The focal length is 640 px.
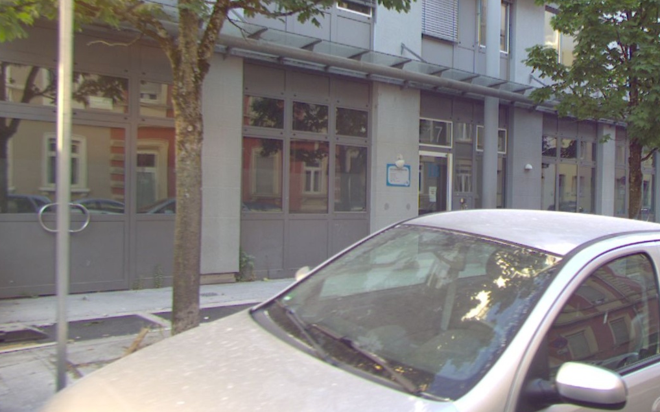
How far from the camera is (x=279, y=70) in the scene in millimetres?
10935

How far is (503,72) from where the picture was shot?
1425 centimetres

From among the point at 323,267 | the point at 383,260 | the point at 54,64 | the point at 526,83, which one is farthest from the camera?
the point at 526,83

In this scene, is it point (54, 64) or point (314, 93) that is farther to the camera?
point (314, 93)

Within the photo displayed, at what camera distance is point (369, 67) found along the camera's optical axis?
34.0 ft

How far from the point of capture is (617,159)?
16753 mm

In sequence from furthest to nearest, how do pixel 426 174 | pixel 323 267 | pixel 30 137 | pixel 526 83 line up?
pixel 30 137, pixel 426 174, pixel 526 83, pixel 323 267

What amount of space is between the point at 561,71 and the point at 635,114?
8.63 ft

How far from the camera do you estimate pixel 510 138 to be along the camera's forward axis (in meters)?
14.3

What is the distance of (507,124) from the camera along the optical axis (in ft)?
46.9

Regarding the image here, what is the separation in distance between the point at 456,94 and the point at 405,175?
90.6 inches

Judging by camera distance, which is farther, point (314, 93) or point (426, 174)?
point (426, 174)

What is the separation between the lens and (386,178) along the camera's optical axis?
1209cm

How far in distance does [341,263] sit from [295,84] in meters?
8.42

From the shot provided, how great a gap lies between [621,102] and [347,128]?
5.20 m

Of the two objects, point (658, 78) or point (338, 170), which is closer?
point (658, 78)

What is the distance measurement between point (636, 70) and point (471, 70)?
583cm

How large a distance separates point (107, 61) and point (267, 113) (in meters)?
6.34

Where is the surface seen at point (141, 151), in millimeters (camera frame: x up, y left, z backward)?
(1722, 6091, -22075)

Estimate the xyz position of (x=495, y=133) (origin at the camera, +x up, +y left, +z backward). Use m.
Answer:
(1.42, -3.36, -12.78)

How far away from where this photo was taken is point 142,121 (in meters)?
18.9

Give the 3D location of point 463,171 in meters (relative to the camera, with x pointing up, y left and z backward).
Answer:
(0.86, -3.50, -16.51)

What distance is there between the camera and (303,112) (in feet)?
46.4
